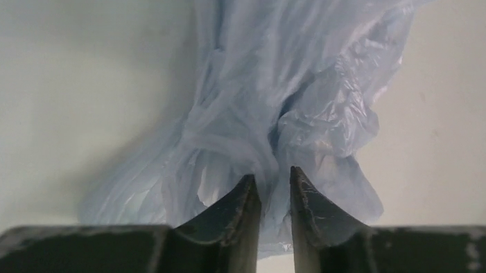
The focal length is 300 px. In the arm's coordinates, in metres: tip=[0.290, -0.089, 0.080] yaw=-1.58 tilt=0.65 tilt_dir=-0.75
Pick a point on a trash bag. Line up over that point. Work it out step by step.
Trash bag: at (304, 30)
Where the gripper would land: (228, 125)
Offset right in the picture: about 0.039 m
Offset up in the picture: about 0.063 m
Picture right, in the arm's axes = (cos(yaw), sin(yaw)) = (cos(-1.58), sin(-1.58)) = (-0.009, -1.000)
Picture up, in the arm's axes = (-sin(yaw), cos(yaw)) = (1.000, -0.009)
Move = offset right * picture right + offset up * picture up = 0.039 * (-0.009, -1.000) + 0.063 * (1.000, -0.009) = (0.063, -0.040) m
Target = tip + move = (0.290, -0.089) + (0.063, -0.040) = (0.353, -0.129) m
Distance to move = sqrt(0.063^2 + (-0.040)^2) = 0.075 m
Lined up before the move (within 0.02 m)? 0.075 >= 0.02, so no
